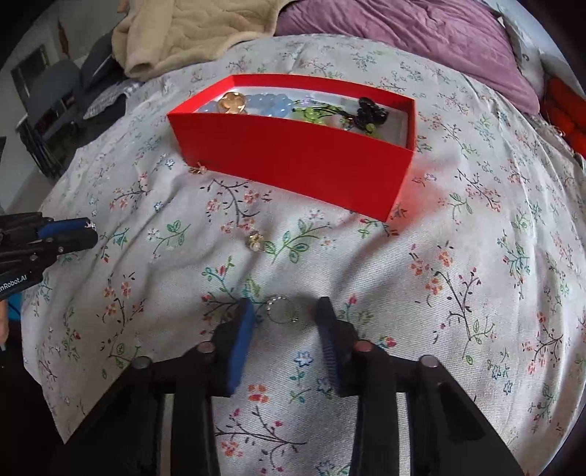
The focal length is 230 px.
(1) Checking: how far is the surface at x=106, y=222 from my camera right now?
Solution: 158 millimeters
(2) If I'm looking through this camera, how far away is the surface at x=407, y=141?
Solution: 113 millimeters
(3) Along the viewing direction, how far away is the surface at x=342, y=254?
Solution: 127 millimeters
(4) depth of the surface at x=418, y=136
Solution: 182 millimeters
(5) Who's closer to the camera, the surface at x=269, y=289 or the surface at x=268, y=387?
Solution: The surface at x=268, y=387
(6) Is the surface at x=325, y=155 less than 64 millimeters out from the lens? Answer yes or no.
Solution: No
